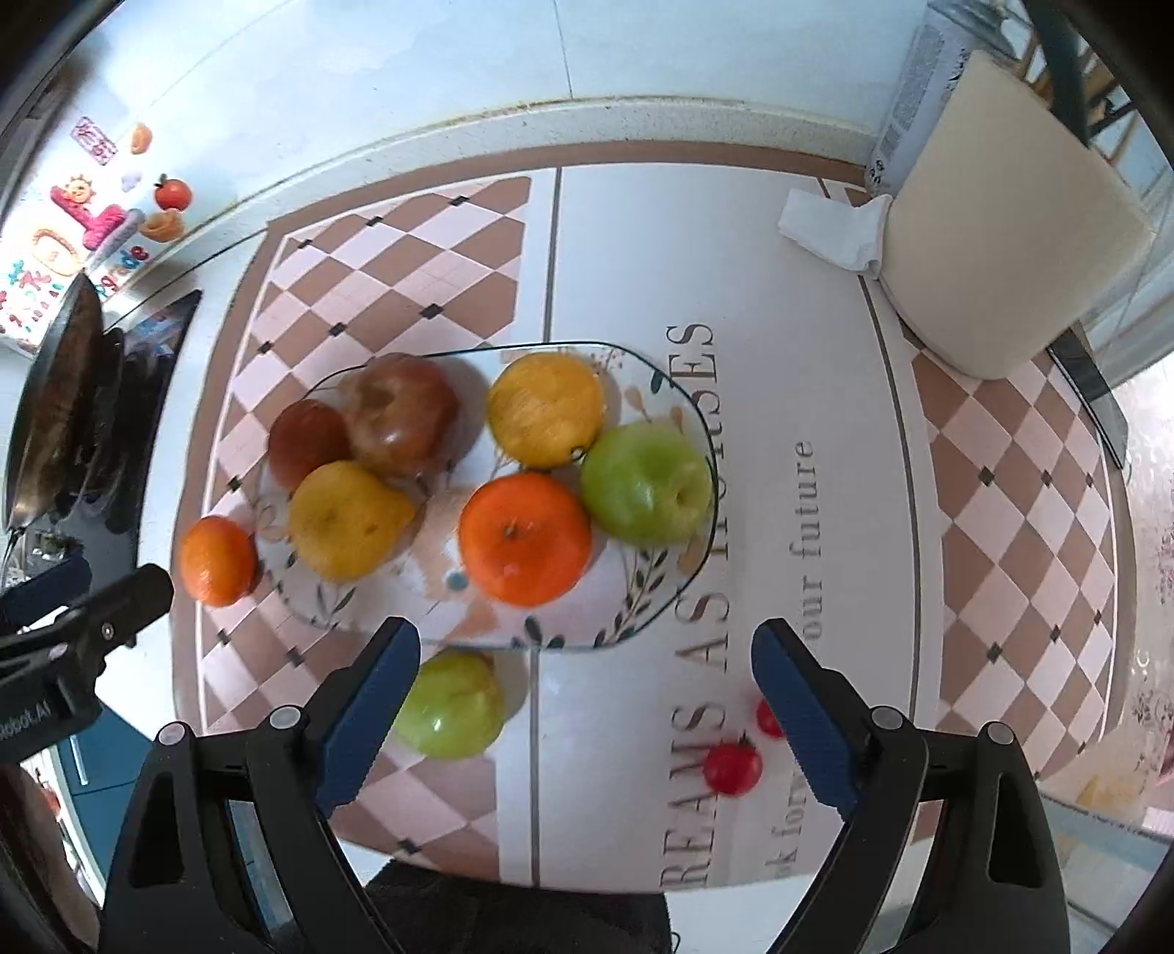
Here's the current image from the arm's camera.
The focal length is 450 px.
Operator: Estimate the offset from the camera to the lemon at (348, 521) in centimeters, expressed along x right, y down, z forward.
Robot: (-11.1, 1.1, 19.4)
